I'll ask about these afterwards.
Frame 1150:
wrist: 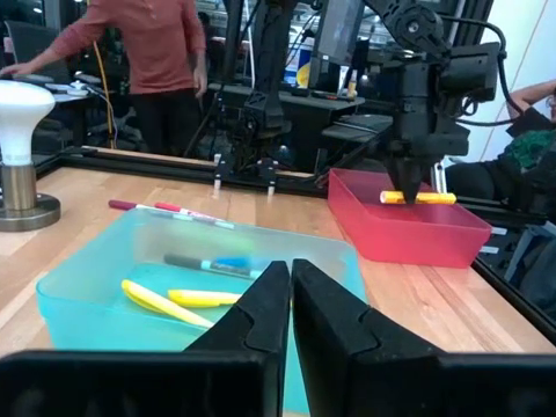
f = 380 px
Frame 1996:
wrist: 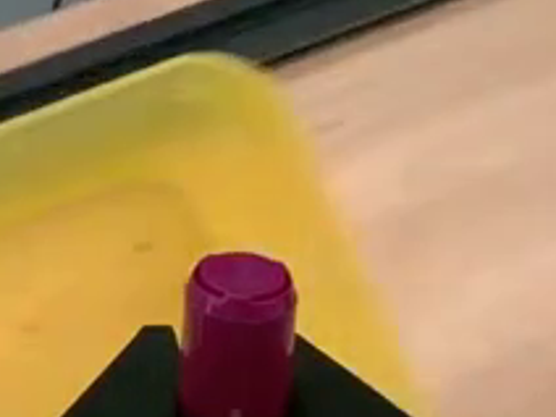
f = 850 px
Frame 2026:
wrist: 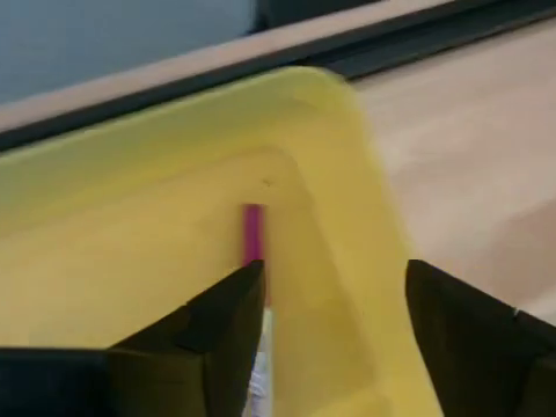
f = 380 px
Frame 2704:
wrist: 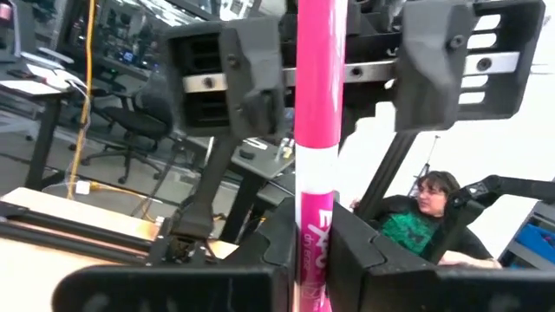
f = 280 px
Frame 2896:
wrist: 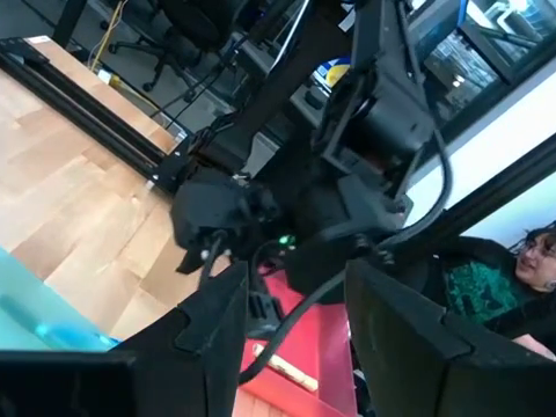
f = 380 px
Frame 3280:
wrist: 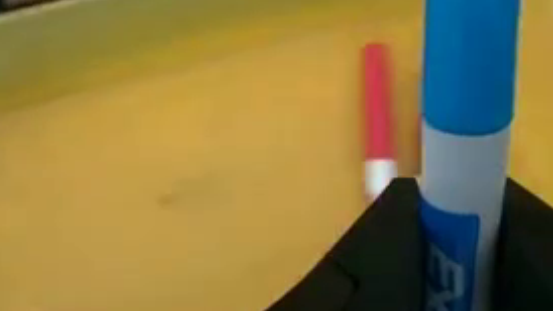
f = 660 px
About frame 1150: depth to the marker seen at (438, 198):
59.6cm
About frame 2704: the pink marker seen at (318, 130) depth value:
7.0cm
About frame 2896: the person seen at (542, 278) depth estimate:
124.9cm
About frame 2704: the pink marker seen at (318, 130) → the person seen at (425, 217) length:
159.4cm
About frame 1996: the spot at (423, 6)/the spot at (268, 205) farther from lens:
The spot at (423, 6)
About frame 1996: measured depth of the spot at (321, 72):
25.7cm
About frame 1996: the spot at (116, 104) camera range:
18.5cm
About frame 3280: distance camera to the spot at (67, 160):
27.0cm
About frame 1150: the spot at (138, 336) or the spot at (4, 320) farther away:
The spot at (4, 320)
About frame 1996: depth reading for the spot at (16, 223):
21.2cm
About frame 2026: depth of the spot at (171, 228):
17.4cm
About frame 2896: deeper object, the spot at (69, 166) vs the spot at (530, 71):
The spot at (530, 71)
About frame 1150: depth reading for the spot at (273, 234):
42.8cm
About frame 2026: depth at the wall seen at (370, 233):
19.4cm
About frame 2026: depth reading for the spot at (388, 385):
18.7cm
